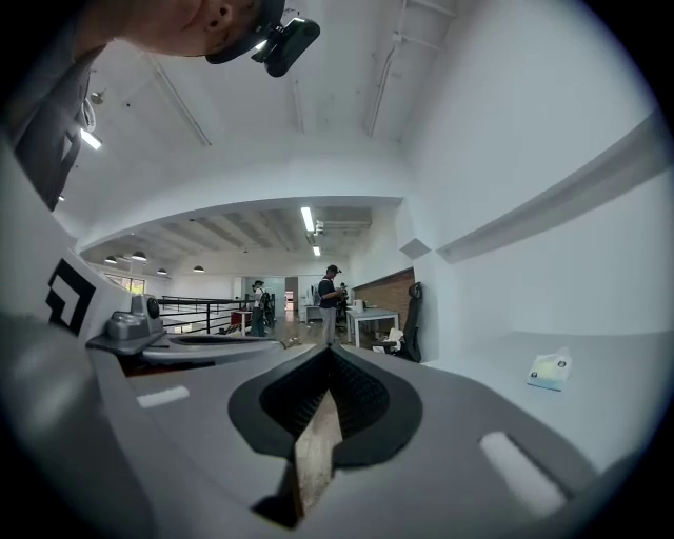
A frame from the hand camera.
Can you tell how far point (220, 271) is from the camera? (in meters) 5.52 m
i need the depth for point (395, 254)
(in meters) 2.50 m
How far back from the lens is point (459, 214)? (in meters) 1.05 m
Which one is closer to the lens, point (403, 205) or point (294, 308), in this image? point (403, 205)
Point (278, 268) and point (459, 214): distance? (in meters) 5.69 m
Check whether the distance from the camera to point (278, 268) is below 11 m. yep
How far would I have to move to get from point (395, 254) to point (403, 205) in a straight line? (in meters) 0.99 m
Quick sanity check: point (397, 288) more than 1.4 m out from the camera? yep
